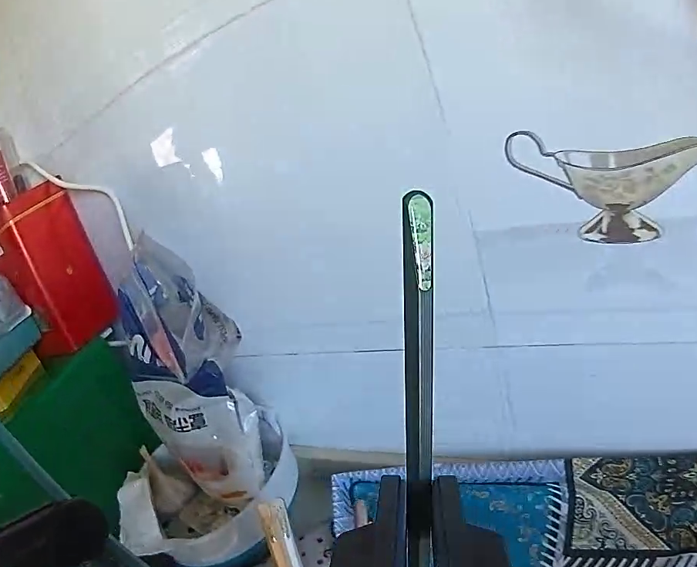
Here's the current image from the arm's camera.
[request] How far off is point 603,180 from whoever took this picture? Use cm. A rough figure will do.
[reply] 26
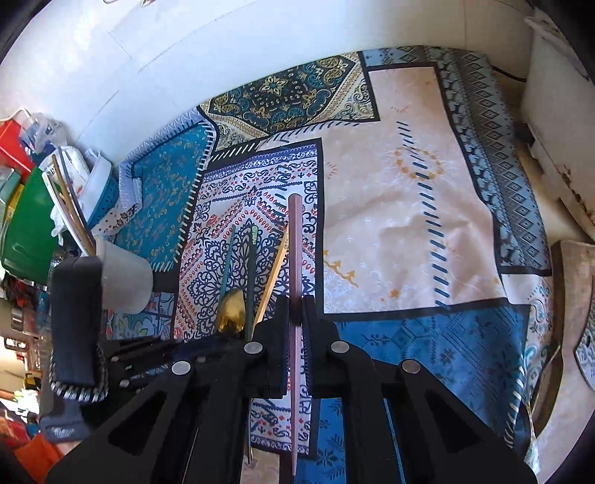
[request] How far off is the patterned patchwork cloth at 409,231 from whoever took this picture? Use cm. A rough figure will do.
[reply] 18
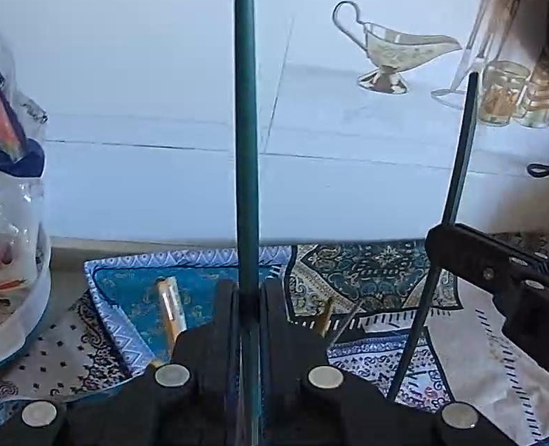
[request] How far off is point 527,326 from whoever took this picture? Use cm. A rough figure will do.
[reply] 11
